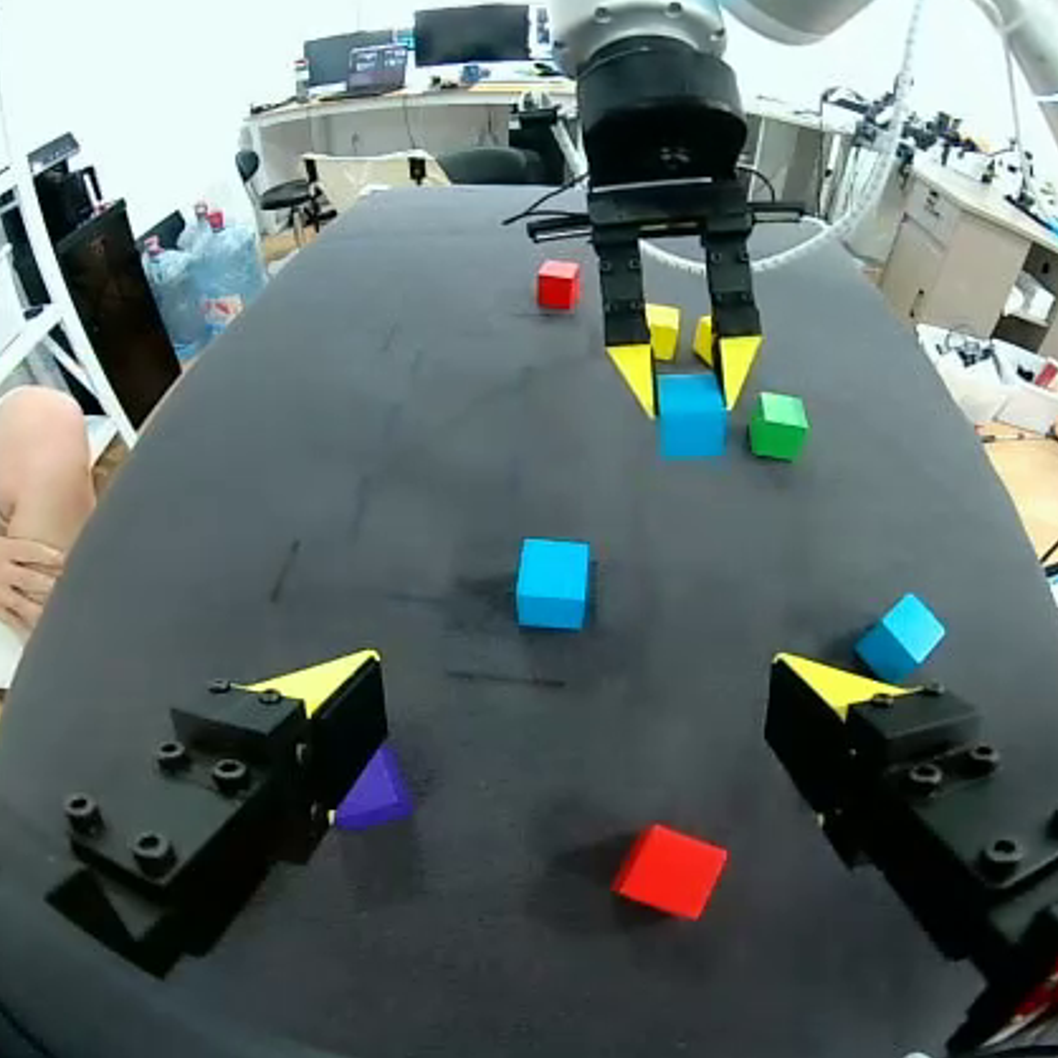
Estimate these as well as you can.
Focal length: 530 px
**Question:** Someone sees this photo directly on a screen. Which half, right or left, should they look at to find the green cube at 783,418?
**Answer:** right

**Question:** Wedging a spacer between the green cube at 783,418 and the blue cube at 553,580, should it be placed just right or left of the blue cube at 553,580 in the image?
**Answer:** right

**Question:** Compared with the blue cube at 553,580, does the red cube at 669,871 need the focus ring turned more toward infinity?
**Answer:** no

